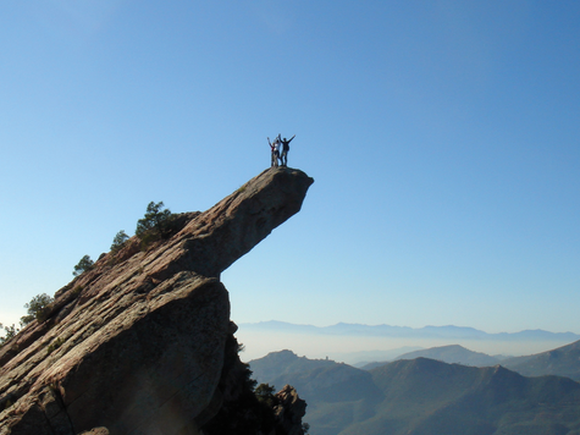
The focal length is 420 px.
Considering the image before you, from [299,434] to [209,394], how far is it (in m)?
36.8

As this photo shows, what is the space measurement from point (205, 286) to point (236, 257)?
12.4 m

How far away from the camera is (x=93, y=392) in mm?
20470

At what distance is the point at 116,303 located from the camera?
27.9 m

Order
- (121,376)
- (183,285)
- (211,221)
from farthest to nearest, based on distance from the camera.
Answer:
(211,221)
(183,285)
(121,376)

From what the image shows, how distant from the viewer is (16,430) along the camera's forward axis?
19.9 meters

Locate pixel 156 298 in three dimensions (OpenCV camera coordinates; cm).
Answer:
(-779, 476, 2405)

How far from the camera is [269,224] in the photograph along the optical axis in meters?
39.0

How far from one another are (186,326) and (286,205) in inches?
744

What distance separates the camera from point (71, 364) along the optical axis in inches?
839

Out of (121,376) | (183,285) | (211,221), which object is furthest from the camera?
(211,221)

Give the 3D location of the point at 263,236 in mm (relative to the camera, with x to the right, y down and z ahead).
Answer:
(-2584, 1808, 38917)

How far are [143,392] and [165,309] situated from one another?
14.0ft

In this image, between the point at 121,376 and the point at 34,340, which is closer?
the point at 121,376

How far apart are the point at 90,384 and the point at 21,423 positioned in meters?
3.80

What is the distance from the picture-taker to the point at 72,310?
126 ft

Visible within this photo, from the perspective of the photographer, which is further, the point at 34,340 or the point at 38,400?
the point at 34,340

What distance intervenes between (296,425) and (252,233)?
100ft

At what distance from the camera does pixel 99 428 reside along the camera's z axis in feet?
60.7

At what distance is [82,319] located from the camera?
3074cm

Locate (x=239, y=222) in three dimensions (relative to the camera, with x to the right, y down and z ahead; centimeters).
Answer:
(-442, 53, 3625)

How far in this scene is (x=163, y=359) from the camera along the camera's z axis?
2155 centimetres

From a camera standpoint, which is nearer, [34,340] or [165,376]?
[165,376]
